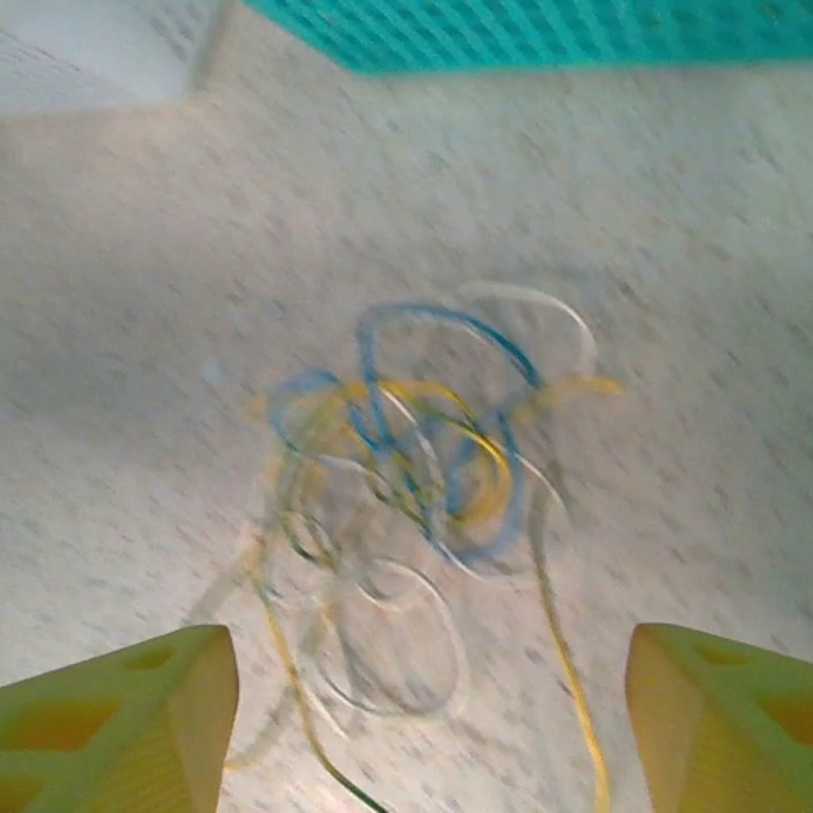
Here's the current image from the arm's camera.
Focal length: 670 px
Horizontally in the image, which side of the gripper is the teal basket at 371,34 on?
left
If the gripper has to get closer to the teal basket at 371,34, which way should it move vertically in the image, down or up?
up
If the gripper travels 18 in the way it's pointing, do its fingertips pass the point level with the teal basket at 371,34?
yes
